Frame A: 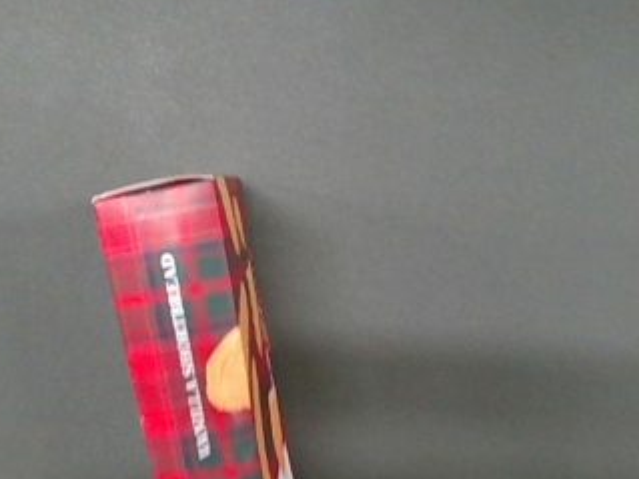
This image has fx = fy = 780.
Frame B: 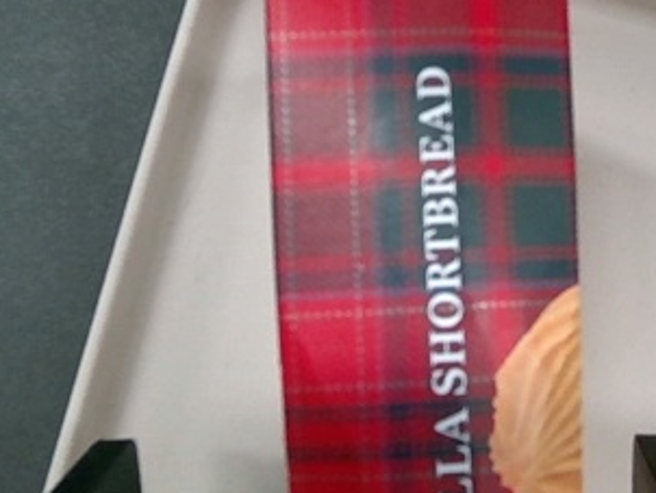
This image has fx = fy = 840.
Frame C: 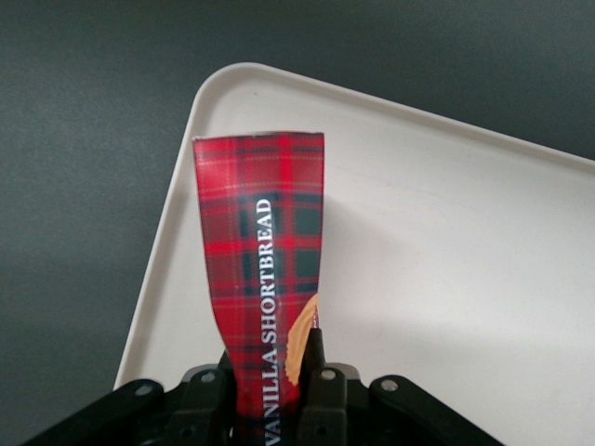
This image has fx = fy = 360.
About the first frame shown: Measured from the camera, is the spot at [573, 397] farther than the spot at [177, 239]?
Yes.
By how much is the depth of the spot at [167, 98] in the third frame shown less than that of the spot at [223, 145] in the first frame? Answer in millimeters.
123 millimetres.
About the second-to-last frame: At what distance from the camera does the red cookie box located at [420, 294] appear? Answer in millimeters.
116 millimetres.
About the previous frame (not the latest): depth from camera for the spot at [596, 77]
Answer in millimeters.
209 millimetres.
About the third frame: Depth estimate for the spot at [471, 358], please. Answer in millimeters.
236 millimetres.
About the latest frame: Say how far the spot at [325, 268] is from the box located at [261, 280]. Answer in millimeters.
127 millimetres.
